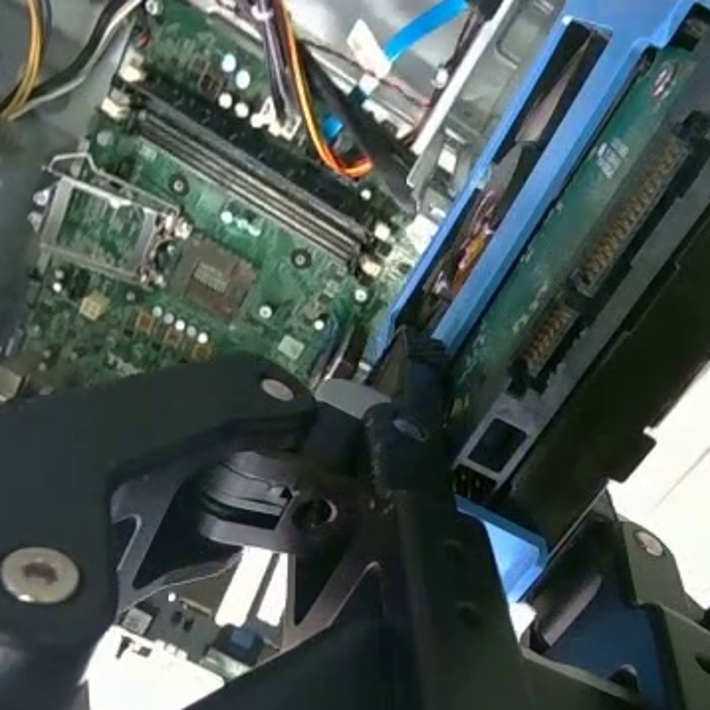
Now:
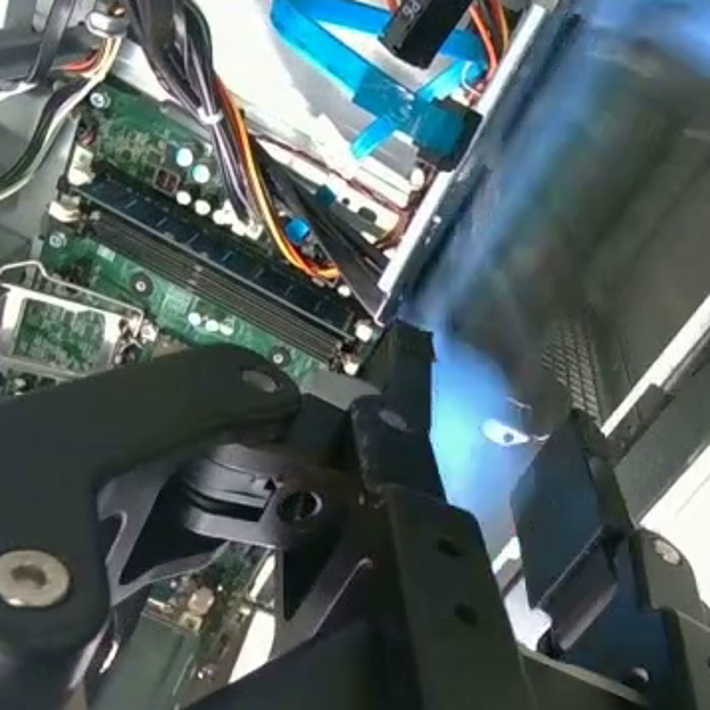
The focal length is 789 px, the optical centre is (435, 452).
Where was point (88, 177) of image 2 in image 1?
[140, 75]
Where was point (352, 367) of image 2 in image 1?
[369, 271]
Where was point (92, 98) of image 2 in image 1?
[147, 4]
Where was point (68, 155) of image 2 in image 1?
[120, 57]
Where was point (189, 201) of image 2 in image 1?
[230, 103]
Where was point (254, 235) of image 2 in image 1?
[289, 134]
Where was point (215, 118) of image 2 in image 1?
[266, 15]
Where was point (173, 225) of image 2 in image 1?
[214, 125]
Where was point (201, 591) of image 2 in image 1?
hidden
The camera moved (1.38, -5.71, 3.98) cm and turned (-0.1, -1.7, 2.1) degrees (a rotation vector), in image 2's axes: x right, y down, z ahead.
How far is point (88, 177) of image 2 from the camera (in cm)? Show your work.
Same point in image 1: (140, 75)
Lens distortion: small
Corrected for the turn = (140, 75) rotated by (0.1, 1.7, -2.1) degrees = (153, 88)
Parallax in y = 88 − 177 = -89 px
Pixels from centre = 88 − 452 = -364 px
Depth = (focal length × move down − pixels from centre × move ahead) / parallax = (789 × (-5.71) − (-364) × 3.98) / (-89) = (-4505.19 − (-1448.72)) / (-89) = -3056.47 / (-89) = 34.3 cm
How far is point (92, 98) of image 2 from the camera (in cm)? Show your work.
Same point in image 1: (147, 4)
Lens distortion: small
Corrected for the turn = (147, 4) rotated by (0.1, 1.7, -2.1) degrees = (157, 17)
Parallax in y = 17 − 98 = -81 px
Pixels from centre = 17 − 452 = -435 px
Depth = (focal length × move down − pixels from centre × move ahead) / parallax = (789 × (-5.71) − (-435) × 3.98) / (-81) = (-4505.19 − (-1731.3)) / (-81) = -2773.89 / (-81) = 34.2 cm
